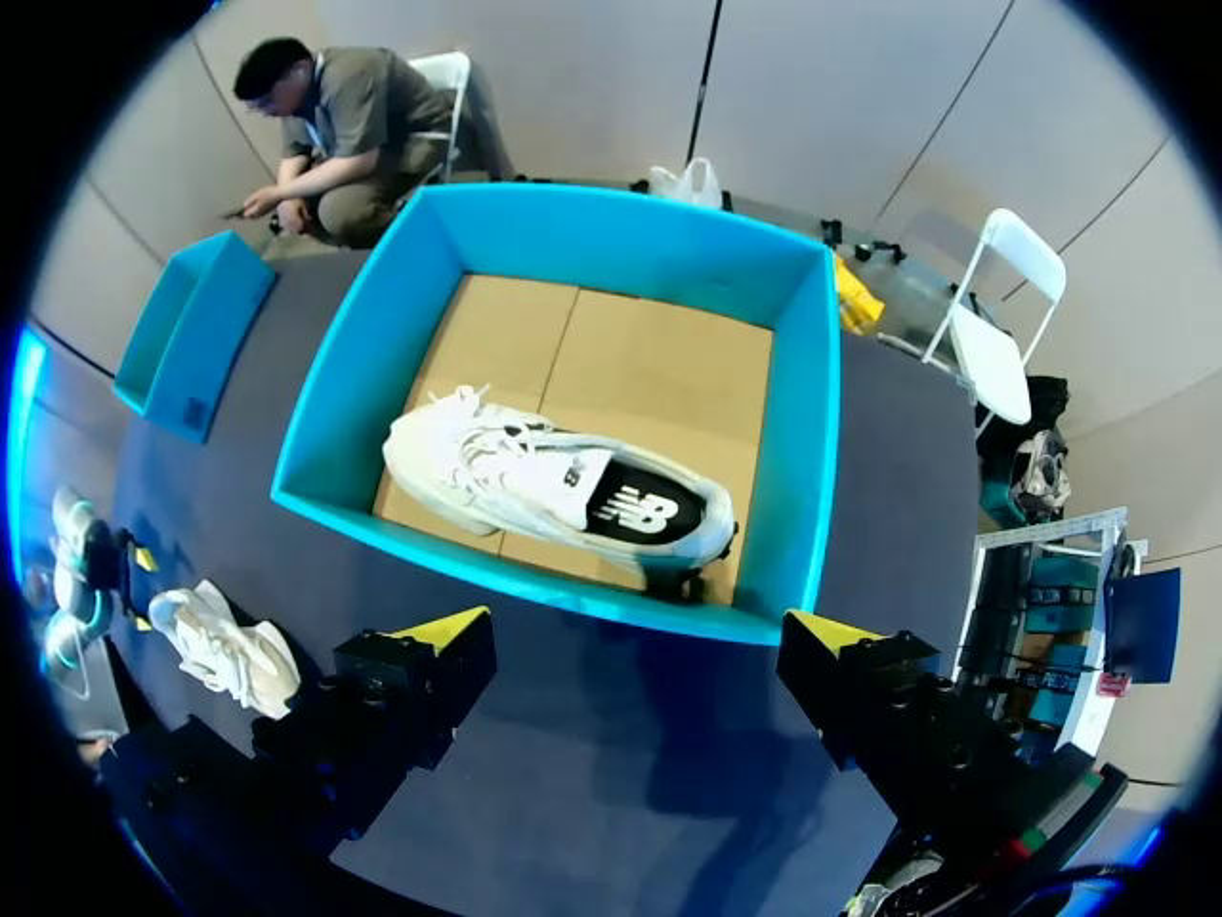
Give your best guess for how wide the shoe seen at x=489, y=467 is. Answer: It measures about 7.2 cm.
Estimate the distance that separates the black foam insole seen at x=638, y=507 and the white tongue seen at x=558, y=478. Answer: It comes to 8.3 cm.
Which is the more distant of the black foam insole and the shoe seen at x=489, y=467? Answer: Probably the black foam insole.
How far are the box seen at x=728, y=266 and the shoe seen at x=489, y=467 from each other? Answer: Best guess: 26.3 cm.
